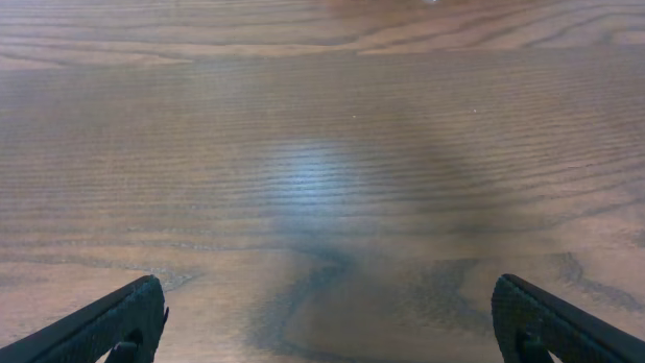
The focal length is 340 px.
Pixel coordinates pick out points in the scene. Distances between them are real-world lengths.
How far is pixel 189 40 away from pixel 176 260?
0.202 m

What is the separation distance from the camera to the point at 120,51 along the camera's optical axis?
11.42 inches

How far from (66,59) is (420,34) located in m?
0.307

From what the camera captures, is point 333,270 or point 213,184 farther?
point 213,184

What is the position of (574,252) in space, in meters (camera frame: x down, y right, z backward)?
(0.041, 0.146, -0.195)

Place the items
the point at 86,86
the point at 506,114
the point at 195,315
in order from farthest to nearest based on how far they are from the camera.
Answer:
the point at 86,86, the point at 506,114, the point at 195,315

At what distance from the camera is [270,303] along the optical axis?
7.21 inches

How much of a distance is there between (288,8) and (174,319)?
0.279m

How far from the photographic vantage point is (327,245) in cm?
19.9

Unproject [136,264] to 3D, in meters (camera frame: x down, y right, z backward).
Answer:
(0.048, -0.107, -0.194)

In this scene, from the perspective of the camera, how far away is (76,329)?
0.069m

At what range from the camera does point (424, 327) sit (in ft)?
0.577

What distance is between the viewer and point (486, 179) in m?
0.220

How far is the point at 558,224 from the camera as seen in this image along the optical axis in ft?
0.669

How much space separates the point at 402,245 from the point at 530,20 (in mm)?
260

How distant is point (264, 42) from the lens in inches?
11.60

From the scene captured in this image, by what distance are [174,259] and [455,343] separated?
160 millimetres

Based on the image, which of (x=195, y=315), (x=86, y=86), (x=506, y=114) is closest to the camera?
(x=195, y=315)

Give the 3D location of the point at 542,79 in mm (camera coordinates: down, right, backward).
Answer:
(-81, 176, -267)

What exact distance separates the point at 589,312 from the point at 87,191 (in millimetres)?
305

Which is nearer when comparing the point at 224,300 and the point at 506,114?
the point at 224,300

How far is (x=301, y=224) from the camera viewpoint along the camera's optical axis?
20.6 centimetres
